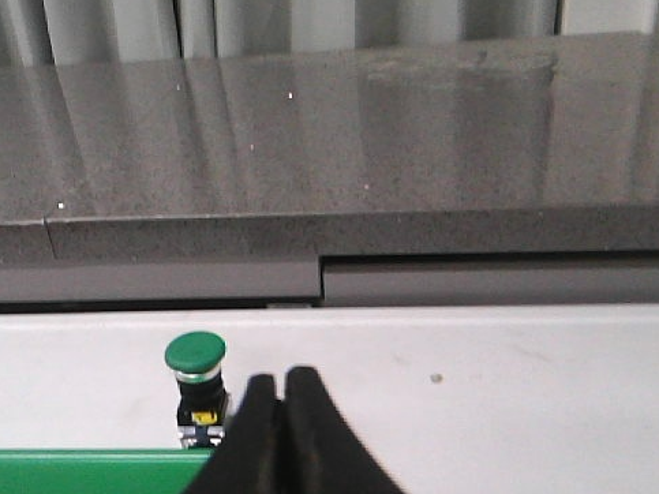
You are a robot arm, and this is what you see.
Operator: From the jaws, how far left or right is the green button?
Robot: That's 5.6 cm to the left.
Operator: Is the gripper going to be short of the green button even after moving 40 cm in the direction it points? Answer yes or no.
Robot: no
